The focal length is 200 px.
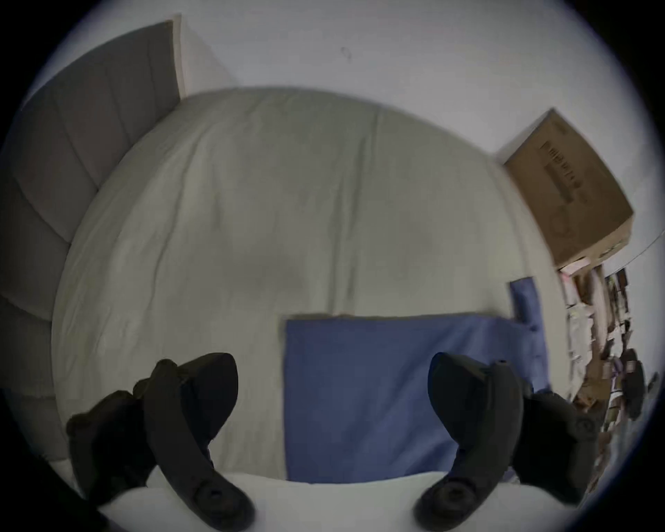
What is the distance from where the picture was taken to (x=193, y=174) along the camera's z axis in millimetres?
258

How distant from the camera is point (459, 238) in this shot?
0.31 meters

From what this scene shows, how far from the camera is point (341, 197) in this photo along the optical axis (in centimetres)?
29.0

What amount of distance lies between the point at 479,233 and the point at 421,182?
0.543 feet

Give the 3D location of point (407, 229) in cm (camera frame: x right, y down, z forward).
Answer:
(11.7, -5.8, 29.2)

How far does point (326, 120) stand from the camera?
0.40 meters

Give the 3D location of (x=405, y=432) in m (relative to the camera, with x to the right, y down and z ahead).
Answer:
(0.087, 0.199, 0.171)

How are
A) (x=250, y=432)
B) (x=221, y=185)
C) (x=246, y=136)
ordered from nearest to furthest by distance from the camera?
(x=250, y=432) < (x=221, y=185) < (x=246, y=136)

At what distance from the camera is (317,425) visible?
16.2 centimetres

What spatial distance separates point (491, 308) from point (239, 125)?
62.9 centimetres

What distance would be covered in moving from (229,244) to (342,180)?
0.20 metres

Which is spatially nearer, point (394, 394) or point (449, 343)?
point (394, 394)

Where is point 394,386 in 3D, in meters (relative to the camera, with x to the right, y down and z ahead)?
(0.072, 0.138, 0.194)

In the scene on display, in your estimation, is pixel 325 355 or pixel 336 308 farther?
pixel 336 308

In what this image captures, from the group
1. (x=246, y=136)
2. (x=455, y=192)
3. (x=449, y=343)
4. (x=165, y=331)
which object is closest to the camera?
(x=165, y=331)

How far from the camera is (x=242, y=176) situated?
0.895ft

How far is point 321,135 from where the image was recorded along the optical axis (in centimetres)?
35.9

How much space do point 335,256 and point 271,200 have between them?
0.404ft

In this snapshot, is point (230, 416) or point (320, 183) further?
point (320, 183)

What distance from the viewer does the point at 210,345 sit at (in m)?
0.17

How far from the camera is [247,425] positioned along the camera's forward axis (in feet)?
0.49

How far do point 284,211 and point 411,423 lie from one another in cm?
32.3

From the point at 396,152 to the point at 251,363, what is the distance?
18.70 inches
